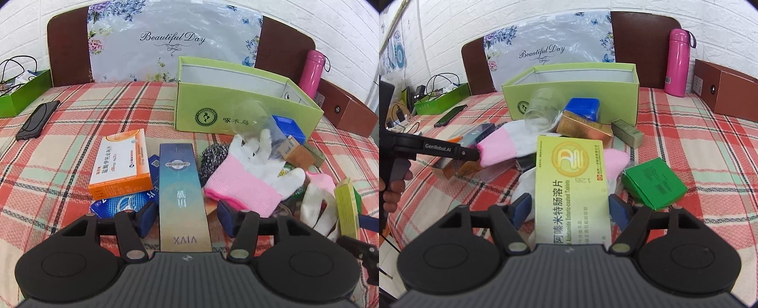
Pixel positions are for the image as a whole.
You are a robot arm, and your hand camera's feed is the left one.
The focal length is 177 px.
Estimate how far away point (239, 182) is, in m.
0.18
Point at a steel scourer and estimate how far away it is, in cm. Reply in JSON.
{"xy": [211, 158], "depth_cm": 19.5}
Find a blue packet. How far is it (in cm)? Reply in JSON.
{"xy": [118, 203], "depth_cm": 16.4}
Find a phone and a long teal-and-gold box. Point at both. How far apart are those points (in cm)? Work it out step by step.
Phone: pixel (38, 118), depth ≈ 28.0 cm
Long teal-and-gold box: pixel (182, 190), depth ≈ 14.3 cm
Difference across the image ≈ 34.8 cm
Depth difference = 28.0 - 14.3 = 13.7 cm
Total distance = √(difference across the image² + depth difference²) = √(34.8² + 13.7²) = 37.4 cm
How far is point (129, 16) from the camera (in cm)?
32.8
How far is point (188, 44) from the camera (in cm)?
40.0
